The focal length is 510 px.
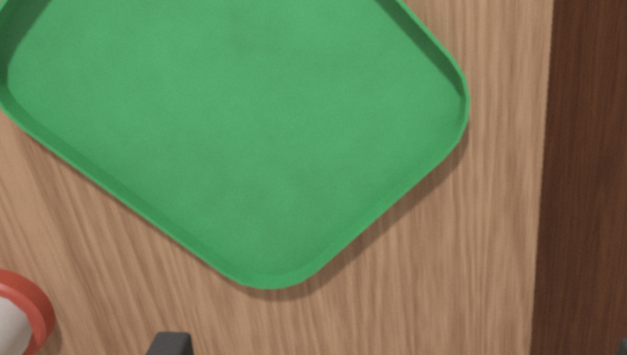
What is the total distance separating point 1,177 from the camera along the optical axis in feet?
1.35

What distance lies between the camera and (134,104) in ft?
1.25

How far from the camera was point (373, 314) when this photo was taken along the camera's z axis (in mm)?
462

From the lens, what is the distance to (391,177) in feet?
1.32

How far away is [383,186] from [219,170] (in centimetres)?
12.9

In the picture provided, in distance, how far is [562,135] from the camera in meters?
0.99

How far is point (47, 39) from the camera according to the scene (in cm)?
36.5

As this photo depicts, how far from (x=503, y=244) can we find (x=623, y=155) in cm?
48.2

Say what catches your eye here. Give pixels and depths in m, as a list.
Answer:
- tray [230,97]: 0.379 m

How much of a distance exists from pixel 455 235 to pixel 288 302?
6.26 inches

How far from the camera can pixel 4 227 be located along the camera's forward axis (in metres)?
0.43

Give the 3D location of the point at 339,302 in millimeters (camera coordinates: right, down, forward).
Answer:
(24, 113, 457)

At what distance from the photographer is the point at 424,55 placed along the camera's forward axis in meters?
0.36

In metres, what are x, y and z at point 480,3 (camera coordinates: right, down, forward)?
(0.117, -0.122, 0.352)

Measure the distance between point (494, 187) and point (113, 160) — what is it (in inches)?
11.85
